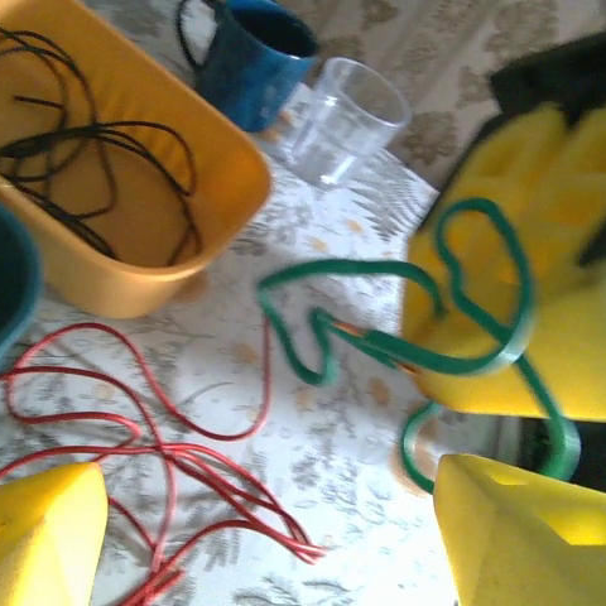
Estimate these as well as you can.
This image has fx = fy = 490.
> Suppose two grippers wait at opposite side edges of the image. Which one, left or right, has the shorter reach to the orange bin located at (134,89)?
left
> If you guide a person sharing the camera's view toward the orange bin located at (134,89) by clock directions, with 12 straight ahead, is it closer to 9 o'clock or 3 o'clock?
9 o'clock
